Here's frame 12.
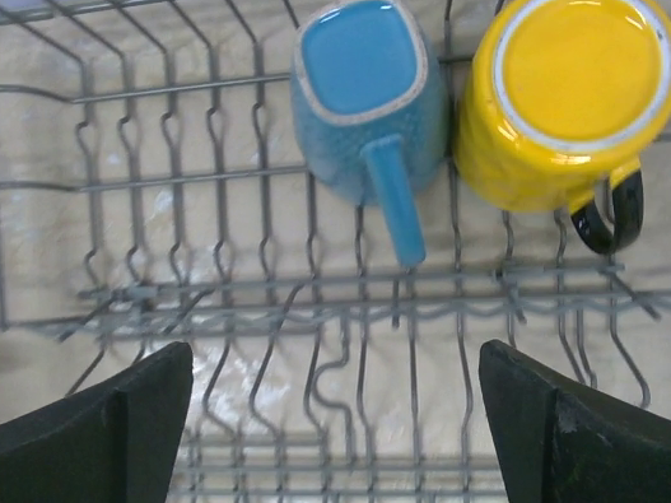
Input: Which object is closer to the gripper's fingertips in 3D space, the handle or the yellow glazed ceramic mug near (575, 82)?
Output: the handle
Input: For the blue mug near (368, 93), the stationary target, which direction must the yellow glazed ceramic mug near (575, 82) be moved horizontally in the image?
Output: left
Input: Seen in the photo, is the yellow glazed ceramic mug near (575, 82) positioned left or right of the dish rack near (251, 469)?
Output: right
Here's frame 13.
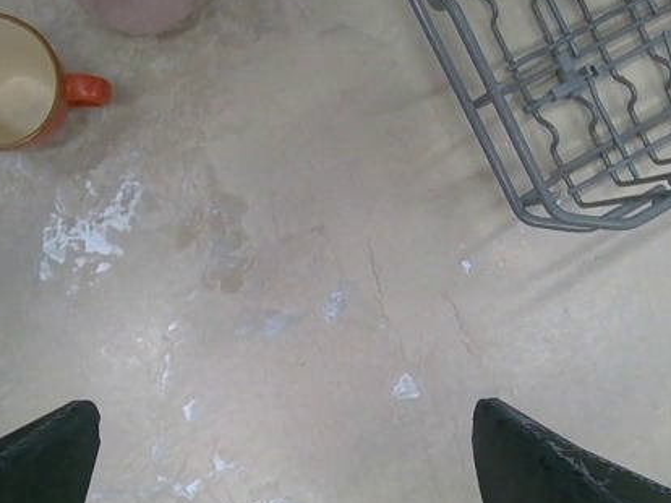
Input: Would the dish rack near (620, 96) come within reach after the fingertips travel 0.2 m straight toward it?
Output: no
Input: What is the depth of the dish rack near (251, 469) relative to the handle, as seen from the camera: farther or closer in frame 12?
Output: farther
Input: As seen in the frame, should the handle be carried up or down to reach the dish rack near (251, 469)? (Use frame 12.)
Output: down
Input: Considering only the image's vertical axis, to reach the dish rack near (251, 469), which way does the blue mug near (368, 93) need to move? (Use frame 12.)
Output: down
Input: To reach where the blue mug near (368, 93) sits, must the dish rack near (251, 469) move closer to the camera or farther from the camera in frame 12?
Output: closer
